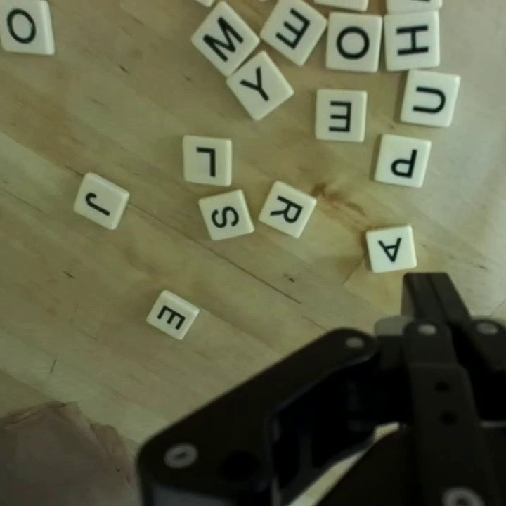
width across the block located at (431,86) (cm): 2
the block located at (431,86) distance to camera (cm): 19
